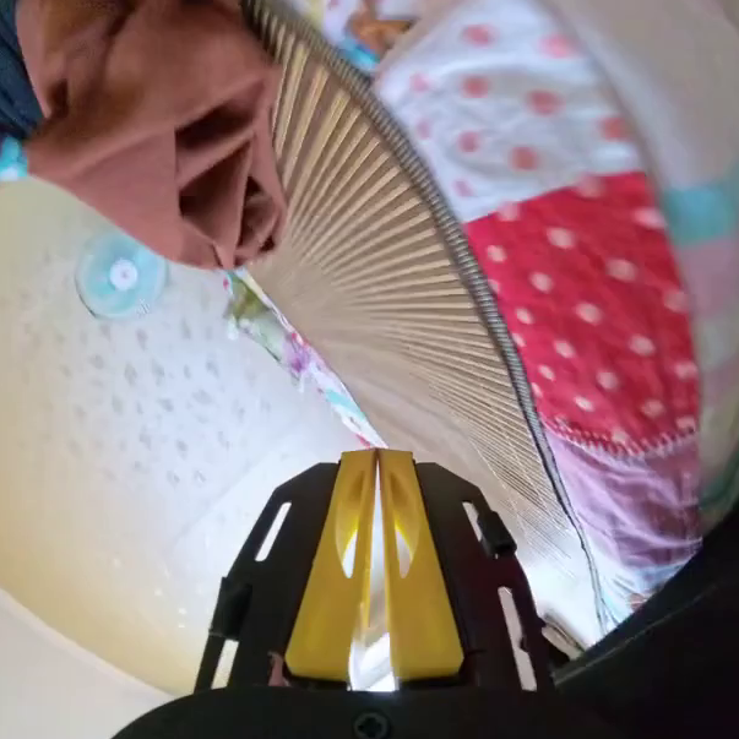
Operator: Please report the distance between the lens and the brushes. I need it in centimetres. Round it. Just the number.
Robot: not in this picture
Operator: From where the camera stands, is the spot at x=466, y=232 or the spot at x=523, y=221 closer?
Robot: spot at x=523, y=221
